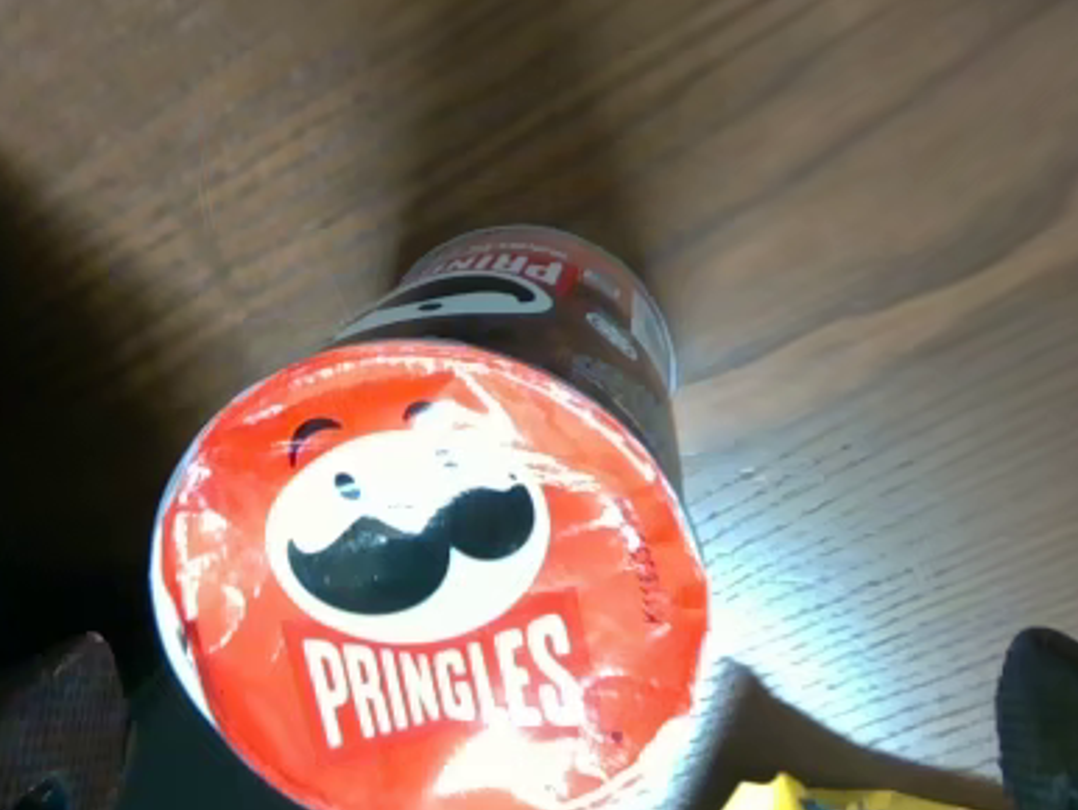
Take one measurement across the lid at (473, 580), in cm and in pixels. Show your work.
Actual span ≈ 6.7 cm
Endpoints: (161, 620), (696, 553)
Span in pixels = √((696 − 161)² + (620 − 553)²) = 539 px
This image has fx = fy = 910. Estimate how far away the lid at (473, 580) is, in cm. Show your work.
Depth = focal length × actual span ÷ span in pixels = 910 × 6.7 ÷ 539 = 11.3 cm
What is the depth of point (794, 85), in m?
0.184
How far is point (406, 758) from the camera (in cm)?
11.6
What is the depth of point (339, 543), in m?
0.109
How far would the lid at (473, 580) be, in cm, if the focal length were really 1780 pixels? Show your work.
Depth = focal length × actual span ÷ span in pixels = 1780 × 6.7 ÷ 539 = 22.1 cm
